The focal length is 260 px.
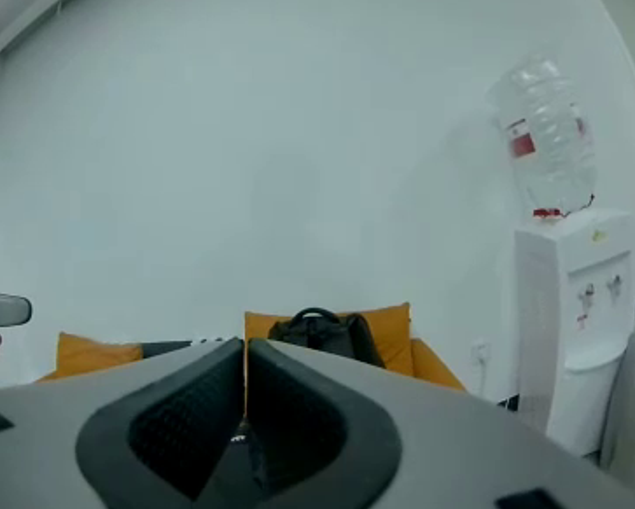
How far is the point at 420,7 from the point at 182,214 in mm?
1306

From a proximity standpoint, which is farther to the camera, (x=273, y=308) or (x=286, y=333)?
(x=273, y=308)

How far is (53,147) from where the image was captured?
85.7 centimetres

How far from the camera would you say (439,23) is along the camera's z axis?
0.834 meters

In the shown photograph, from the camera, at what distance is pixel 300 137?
889 mm

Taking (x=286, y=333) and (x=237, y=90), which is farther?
(x=237, y=90)

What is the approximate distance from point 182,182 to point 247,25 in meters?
0.725

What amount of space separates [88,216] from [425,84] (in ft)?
5.044

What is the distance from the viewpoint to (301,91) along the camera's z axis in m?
0.867

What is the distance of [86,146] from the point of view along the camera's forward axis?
86.5 centimetres

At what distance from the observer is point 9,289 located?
0.949 meters

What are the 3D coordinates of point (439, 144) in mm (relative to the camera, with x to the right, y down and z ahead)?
(455, -377, 899)

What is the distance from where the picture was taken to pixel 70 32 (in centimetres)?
76.3

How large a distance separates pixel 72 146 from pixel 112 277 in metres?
0.708

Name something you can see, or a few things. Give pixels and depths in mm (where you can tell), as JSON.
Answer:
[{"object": "white water dispenser", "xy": [574, 298]}, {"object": "backpack", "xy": [324, 334], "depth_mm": 652}]

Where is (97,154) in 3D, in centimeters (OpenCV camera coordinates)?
(-98.8, -43.9, 87.3)

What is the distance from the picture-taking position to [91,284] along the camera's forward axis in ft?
3.101

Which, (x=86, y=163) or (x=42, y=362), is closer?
(x=86, y=163)
